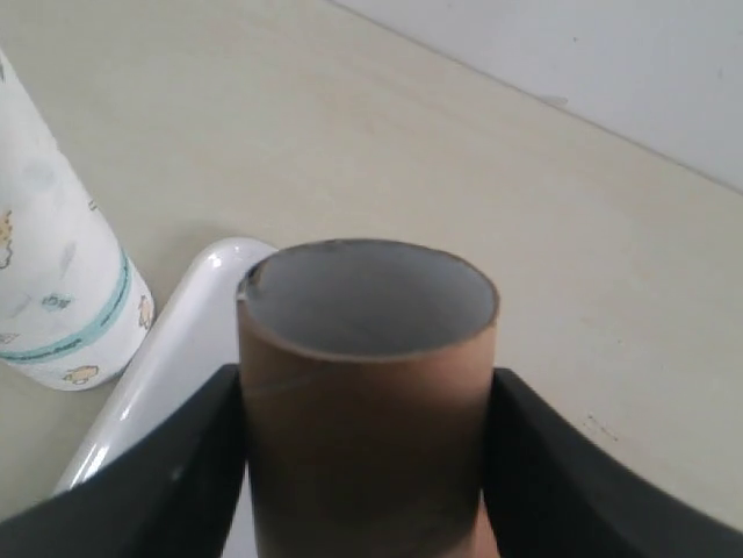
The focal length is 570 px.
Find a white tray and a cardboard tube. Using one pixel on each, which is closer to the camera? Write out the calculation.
White tray: pixel (192, 340), depth ≈ 36.4 cm
Cardboard tube: pixel (380, 406), depth ≈ 8.6 cm
Comparison: 8.6 < 36.4
Closer to the camera: cardboard tube
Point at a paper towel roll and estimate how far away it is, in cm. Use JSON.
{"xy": [76, 299], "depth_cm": 26.2}
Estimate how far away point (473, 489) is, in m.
0.106
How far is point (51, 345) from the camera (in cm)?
27.8
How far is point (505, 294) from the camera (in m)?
0.405
